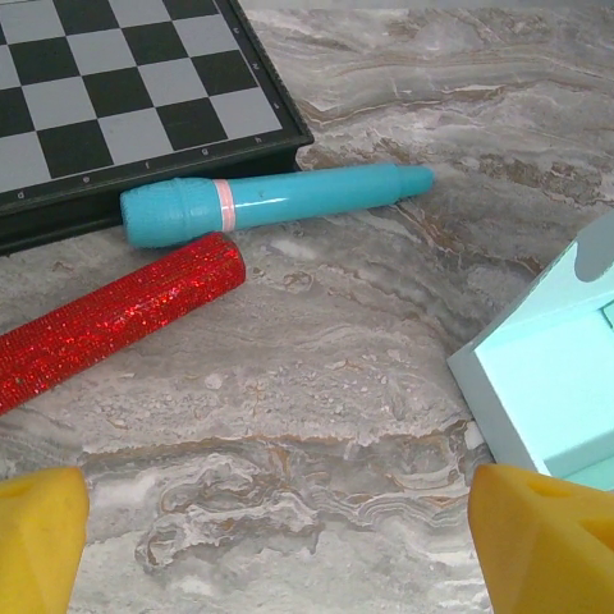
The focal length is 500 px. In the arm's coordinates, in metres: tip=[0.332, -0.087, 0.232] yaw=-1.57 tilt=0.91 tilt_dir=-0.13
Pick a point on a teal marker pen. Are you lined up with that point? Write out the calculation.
Teal marker pen: pixel (264, 204)
Where the gripper would land if lowered straight down: (213, 532)
Error right in the image ≈ 0.021 m
Error up in the image ≈ 0.202 m
Image right, in the arm's axes = (cos(yaw), sin(yaw)) = (cos(-1.57), sin(-1.57)) = (0.001, -1.000)
Image up, in the arm's axes = (-sin(yaw), cos(yaw)) = (1.000, 0.001)
Move = error right × image right + error up × image up = 0.021 × (0.001, -1.000) + 0.202 × (1.000, 0.001) = (0.202, -0.021) m
Target = tip + move = (0.332, -0.087) + (0.202, -0.021) = (0.534, -0.108) m
Length of the move = √(0.202² + (-0.021)²) = 0.203 m
Lined up (within 0.02 m)? 0.203 ≥ 0.02, so no
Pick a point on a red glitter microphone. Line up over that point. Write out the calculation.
Red glitter microphone: pixel (73, 335)
Where the gripper would land if lowered straight down: (213, 532)
Error right in the image ≈ -0.085 m
Error up in the image ≈ 0.097 m
Image right, in the arm's axes = (cos(yaw), sin(yaw)) = (cos(-1.57), sin(-1.57)) = (0.001, -1.000)
Image up, in the arm's axes = (-sin(yaw), cos(yaw)) = (1.000, 0.001)
Move = error right × image right + error up × image up = -0.085 × (0.001, -1.000) + 0.097 × (1.000, 0.001) = (0.097, 0.085) m
Target = tip + move = (0.332, -0.087) + (0.097, 0.085) = (0.429, -0.002) m
Length of the move = √(0.097² + 0.085²) = 0.129 m
Lined up before the move (within 0.02 m)? 0.129 ≥ 0.02, so no
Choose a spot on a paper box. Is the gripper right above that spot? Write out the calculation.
Paper box: pixel (571, 398)
Where the gripper would land if lowered straight down: (213, 532)
Error right in the image ≈ 0.249 m
Error up in the image ≈ 0.089 m
Image right, in the arm's axes = (cos(yaw), sin(yaw)) = (cos(-1.57), sin(-1.57)) = (0.001, -1.000)
Image up, in the arm's axes = (-sin(yaw), cos(yaw)) = (1.000, 0.001)
Move = error right × image right + error up × image up = 0.249 × (0.001, -1.000) + 0.089 × (1.000, 0.001) = (0.089, -0.249) m
Target = tip + move = (0.332, -0.087) + (0.089, -0.249) = (0.421, -0.336) m
Length of the move = √(0.089² + (-0.249)²) = 0.264 m
Lined up (within 0.02 m)? 0.264 ≥ 0.02, so no
